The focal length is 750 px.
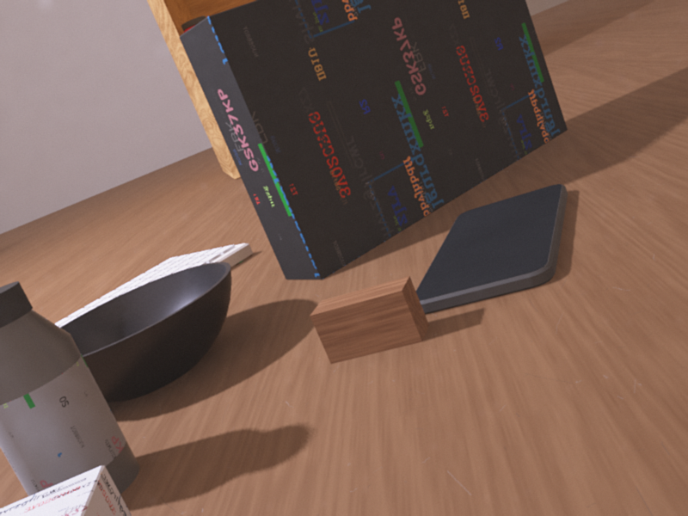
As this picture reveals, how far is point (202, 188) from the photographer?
5.471ft

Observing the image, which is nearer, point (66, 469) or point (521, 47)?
point (66, 469)

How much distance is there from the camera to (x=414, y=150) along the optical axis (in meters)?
0.593

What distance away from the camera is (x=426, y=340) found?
1.185 ft

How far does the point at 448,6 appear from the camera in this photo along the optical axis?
61.7 cm

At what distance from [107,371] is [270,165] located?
185mm

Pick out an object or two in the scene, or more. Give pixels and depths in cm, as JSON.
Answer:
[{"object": "block", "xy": [370, 321], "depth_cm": 36.6}, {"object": "bowl", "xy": [158, 342], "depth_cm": 41.6}, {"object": "phone", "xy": [496, 250], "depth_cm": 42.1}, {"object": "box", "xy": [369, 112], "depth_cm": 56.8}]

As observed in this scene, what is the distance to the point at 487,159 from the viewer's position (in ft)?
2.095

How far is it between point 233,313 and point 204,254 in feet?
0.645

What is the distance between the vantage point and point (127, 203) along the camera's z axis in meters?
2.208

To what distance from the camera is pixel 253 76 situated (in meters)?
0.513

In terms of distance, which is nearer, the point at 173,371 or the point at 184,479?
the point at 184,479

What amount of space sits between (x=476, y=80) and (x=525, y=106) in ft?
0.199

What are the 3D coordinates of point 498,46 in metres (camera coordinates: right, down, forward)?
(0.134, -0.183, 0.649)

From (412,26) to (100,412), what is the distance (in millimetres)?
397

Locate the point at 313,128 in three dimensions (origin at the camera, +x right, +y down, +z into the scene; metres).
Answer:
(-0.022, -0.093, 0.540)

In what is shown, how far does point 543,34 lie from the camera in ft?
6.604

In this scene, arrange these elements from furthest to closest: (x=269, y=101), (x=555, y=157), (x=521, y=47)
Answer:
1. (x=521, y=47)
2. (x=555, y=157)
3. (x=269, y=101)
